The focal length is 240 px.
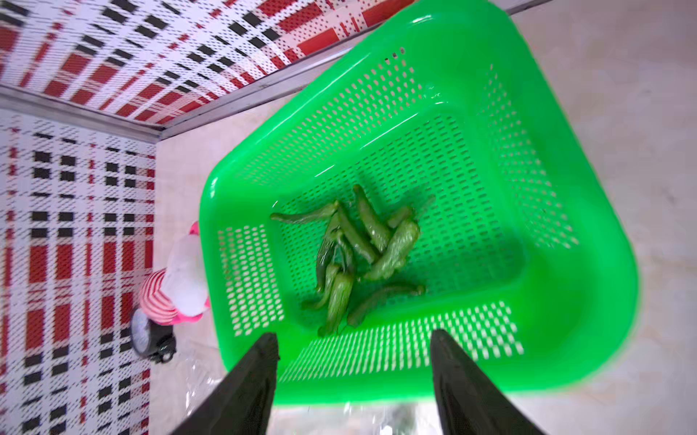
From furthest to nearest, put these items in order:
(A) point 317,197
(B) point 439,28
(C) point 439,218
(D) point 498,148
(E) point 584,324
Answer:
(A) point 317,197 > (C) point 439,218 > (D) point 498,148 > (B) point 439,28 > (E) point 584,324

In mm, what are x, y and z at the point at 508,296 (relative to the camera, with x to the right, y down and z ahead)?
(145, 69, 222)

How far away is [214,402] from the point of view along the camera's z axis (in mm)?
63

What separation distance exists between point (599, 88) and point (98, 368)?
0.945 m

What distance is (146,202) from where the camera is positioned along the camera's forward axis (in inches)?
25.00

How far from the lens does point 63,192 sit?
51.2 centimetres

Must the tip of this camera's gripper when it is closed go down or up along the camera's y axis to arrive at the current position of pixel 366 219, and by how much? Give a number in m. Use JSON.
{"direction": "up", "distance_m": 0.046}

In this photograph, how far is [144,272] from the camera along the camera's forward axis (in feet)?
2.057

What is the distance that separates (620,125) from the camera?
19.8cm

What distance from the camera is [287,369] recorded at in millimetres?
277

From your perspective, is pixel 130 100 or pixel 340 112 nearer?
pixel 340 112

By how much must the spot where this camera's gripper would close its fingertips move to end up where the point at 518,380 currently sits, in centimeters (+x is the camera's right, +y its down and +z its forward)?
(10.5, 4.6, 5.7)

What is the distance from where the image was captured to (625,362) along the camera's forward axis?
19.5 cm

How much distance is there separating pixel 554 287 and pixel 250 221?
1.181ft

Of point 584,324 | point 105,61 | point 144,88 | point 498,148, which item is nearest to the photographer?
point 584,324

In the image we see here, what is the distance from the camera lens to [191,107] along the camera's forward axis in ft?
1.788

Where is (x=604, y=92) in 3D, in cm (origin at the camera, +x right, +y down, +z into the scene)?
(21.4, -9.6, 20.4)

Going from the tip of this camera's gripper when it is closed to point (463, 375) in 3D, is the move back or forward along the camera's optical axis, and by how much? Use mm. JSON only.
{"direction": "back", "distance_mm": 24}

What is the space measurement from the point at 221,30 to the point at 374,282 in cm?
39.6

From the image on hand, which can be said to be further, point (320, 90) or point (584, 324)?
point (320, 90)

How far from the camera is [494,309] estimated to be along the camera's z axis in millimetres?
216

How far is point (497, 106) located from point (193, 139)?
580mm

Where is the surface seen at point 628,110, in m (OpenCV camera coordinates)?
(0.226, -0.079, 0.197)

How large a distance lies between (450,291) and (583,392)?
12.3 cm

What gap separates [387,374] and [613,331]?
0.469 ft

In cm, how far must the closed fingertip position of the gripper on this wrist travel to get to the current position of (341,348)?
19.8
